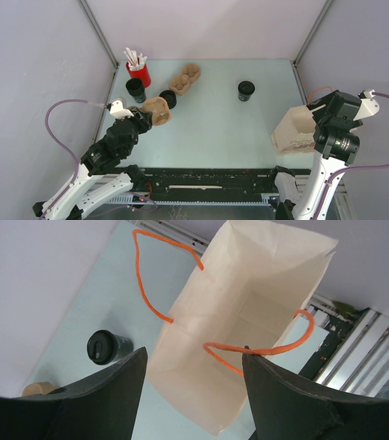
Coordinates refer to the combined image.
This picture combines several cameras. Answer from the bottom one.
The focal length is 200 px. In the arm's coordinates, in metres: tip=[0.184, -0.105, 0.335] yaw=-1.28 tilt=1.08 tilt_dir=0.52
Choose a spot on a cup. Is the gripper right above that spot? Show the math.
Cup: at (107, 347)
Where the gripper would land: (249, 356)
Offset right in the image ≈ -0.318 m
Offset up in the image ≈ 0.019 m
Image right, in the arm's axes = (cos(yaw), sin(yaw)) = (cos(-1.28), sin(-1.28)) = (0.287, -0.958)
Image up, in the arm's axes = (-sin(yaw), cos(yaw)) = (0.958, 0.287)
Move = offset right × image right + offset up × image up = -0.318 × (0.287, -0.958) + 0.019 × (0.958, 0.287) = (-0.073, 0.310) m
Goal = tip + move = (0.184, -0.105) + (-0.073, 0.310) = (0.111, 0.205) m
Distance to move = √((-0.073)² + 0.310²) = 0.318 m
Lined up (within 0.02 m)? 0.318 ≥ 0.02, so no
